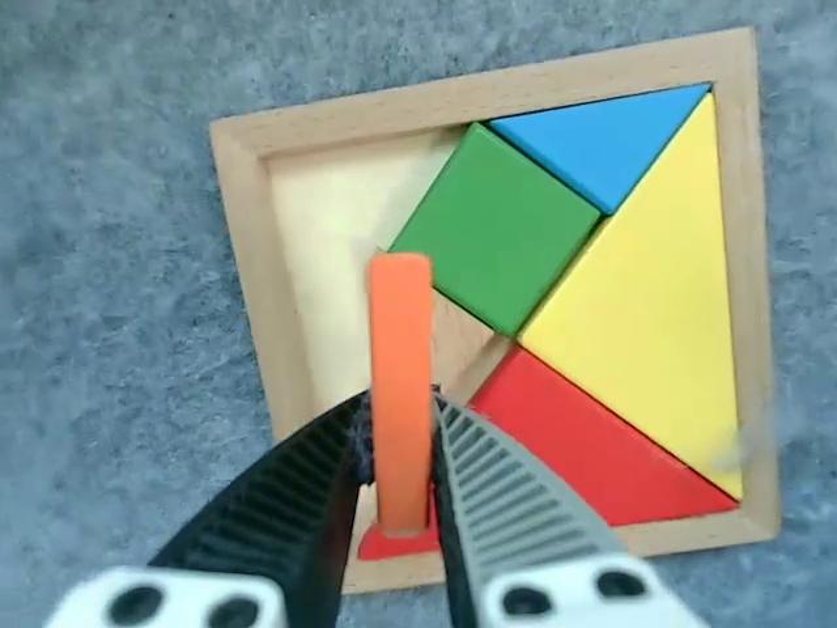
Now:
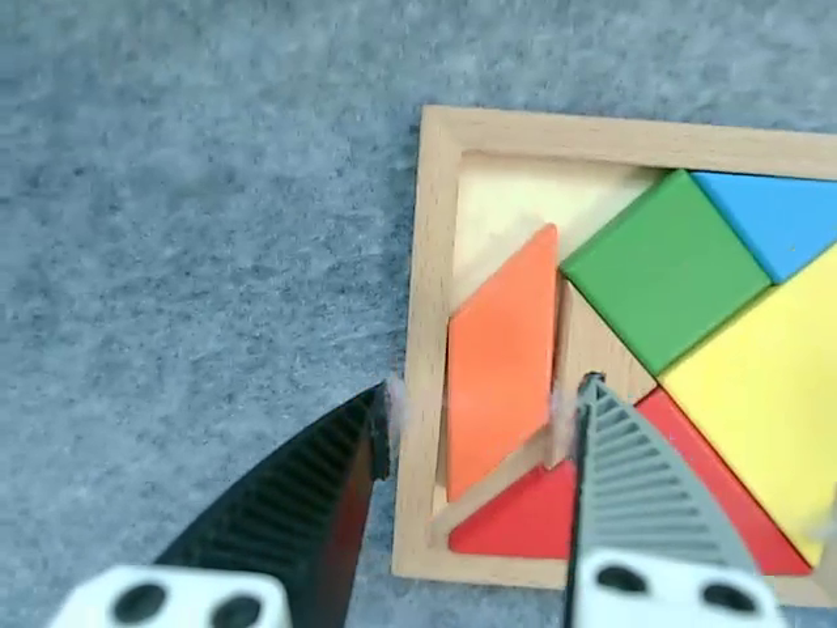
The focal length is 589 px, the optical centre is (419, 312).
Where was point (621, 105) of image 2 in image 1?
[414, 72]
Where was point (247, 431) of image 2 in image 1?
[141, 482]
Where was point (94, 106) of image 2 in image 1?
out of view
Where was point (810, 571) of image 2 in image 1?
[737, 504]
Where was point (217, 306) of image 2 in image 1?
[81, 364]
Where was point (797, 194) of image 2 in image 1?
[605, 116]
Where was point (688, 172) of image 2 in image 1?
[483, 123]
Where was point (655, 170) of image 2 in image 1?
[457, 129]
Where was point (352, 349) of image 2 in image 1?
[220, 379]
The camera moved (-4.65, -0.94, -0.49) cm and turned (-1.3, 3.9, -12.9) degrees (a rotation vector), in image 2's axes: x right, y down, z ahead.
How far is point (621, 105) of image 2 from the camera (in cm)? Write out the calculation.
Same point in image 1: (414, 72)
Lens distortion: small
With the camera's turn undone = (414, 72) rotated by (1.3, -3.9, 12.9) degrees = (430, 57)
Disparity in x = 430 - 621 = -191 px
Pixels from centre = 430 - 419 = 11 px
Depth = (focal length · move right - pixels from centre · move ahead) / disparity = (589 · (-4.65) - 11 · (-0.49)) / (-191) = (-2738.85 - (-5.39)) / (-191) = -2733.46 / (-191) = 14.3 cm
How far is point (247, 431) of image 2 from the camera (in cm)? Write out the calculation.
Same point in image 1: (141, 482)
Lens distortion: small
With the camera's turn undone = (141, 482) rotated by (1.3, -3.9, 12.9) degrees = (61, 401)
Disparity in x = 61 - 247 = -186 px
Pixels from centre = 61 - 419 = -358 px
Depth = (focal length · move right - pixels from centre · move ahead) / disparity = (589 · (-4.65) - (-358) · (-0.49)) / (-186) = (-2738.85 - 175.42) / (-186) = -2914.27 / (-186) = 15.7 cm
